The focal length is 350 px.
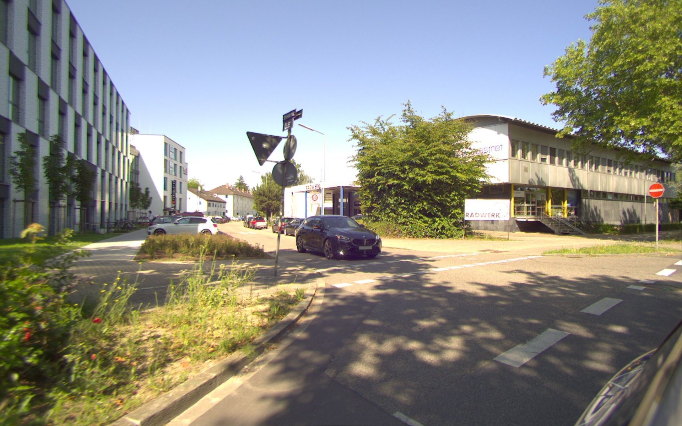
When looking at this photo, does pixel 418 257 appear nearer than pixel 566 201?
Yes

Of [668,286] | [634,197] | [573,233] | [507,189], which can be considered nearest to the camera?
[668,286]

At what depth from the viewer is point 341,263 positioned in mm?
10056

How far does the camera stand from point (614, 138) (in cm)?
2067

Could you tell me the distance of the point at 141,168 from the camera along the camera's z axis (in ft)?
245

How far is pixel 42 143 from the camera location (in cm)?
2426

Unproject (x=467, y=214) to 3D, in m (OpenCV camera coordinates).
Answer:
(7.97, 0.35, 21.46)

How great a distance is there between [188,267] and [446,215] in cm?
1711

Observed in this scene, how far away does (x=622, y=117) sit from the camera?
18.9 meters

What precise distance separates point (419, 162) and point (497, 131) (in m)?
10.0

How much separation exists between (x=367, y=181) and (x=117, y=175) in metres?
43.8

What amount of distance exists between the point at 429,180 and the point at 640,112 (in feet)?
36.8

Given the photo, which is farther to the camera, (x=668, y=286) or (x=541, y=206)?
(x=541, y=206)

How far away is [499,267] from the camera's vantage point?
9626 mm

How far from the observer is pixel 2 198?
65.1ft

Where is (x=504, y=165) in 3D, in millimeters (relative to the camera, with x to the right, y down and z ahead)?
(13499, -3379, 28309)

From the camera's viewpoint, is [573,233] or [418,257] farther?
[573,233]

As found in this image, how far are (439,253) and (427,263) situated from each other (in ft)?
12.1

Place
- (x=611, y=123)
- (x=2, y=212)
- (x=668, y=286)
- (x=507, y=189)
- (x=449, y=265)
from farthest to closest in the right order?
(x=507, y=189) → (x=611, y=123) → (x=2, y=212) → (x=449, y=265) → (x=668, y=286)

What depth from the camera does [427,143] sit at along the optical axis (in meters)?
22.0

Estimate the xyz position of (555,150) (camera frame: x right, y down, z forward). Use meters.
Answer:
(19.94, -5.11, 32.12)

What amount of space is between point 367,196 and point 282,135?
16.1m

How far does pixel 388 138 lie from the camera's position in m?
25.3
